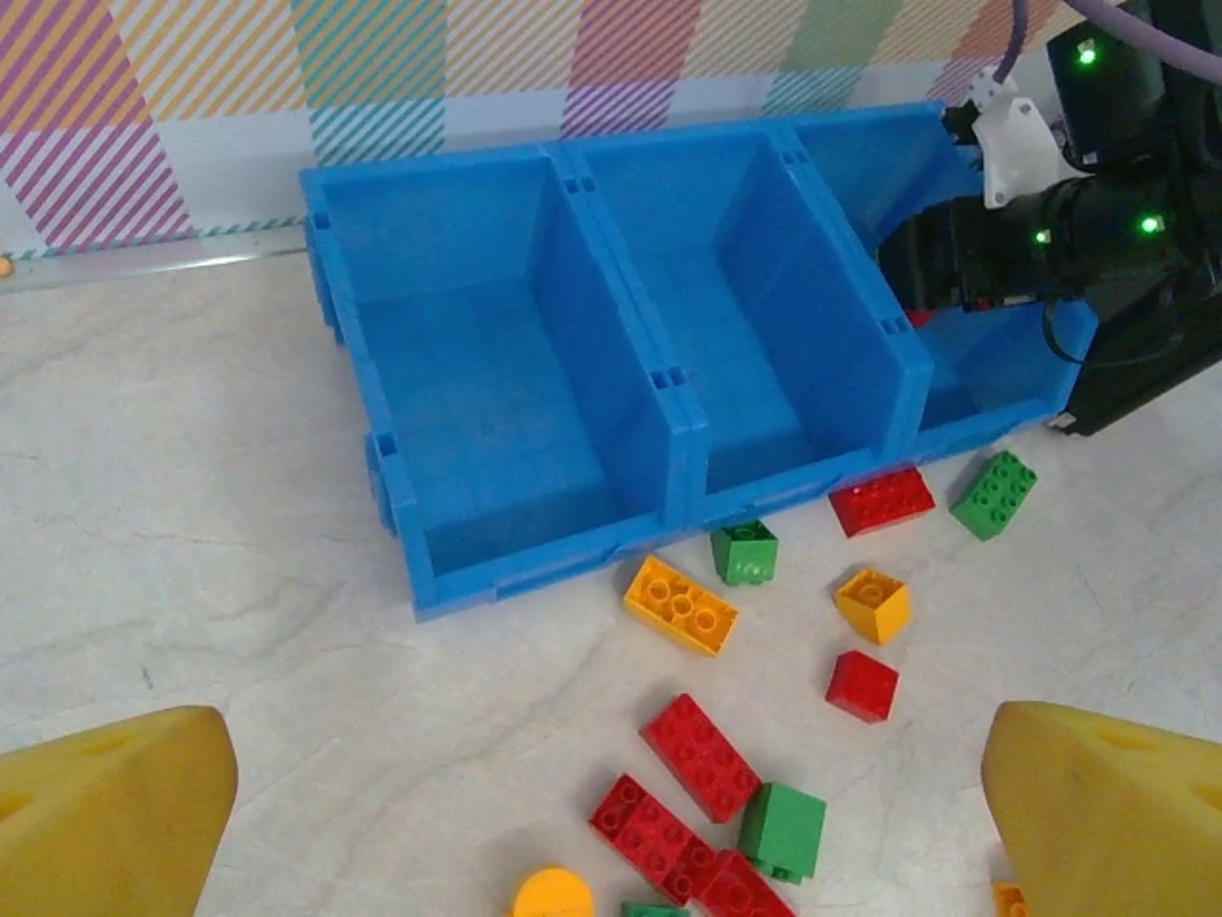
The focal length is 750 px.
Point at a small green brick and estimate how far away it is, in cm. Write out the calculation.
Location: (1003, 486)
Edge pixels: (976, 481), (1015, 512)
Apparent span = sqrt((1015 - 976)^2 + (512 - 481)^2) = 50 px
True span: about 3.3 cm
Depth = focal length * true span / apparent span = 750 * 3.3 / 50 = 49.5 cm
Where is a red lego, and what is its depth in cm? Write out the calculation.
Location: (684, 736)
Edge pixels: (663, 711), (742, 807)
Apparent span = sqrt((742 - 663)^2 + (807 - 711)^2) = 124 px
True span: about 6.5 cm
Depth = focal length * true span / apparent span = 750 * 6.5 / 124 = 39.3 cm
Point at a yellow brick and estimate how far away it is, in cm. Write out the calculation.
Location: (676, 606)
Edge pixels: (635, 580), (726, 637)
Apparent span = sqrt((726 - 635)^2 + (637 - 580)^2) = 107 px
True span: about 6.3 cm
Depth = focal length * true span / apparent span = 750 * 6.3 / 107 = 44.2 cm
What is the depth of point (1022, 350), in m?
0.528
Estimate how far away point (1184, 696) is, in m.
0.510
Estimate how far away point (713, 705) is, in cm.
43.9
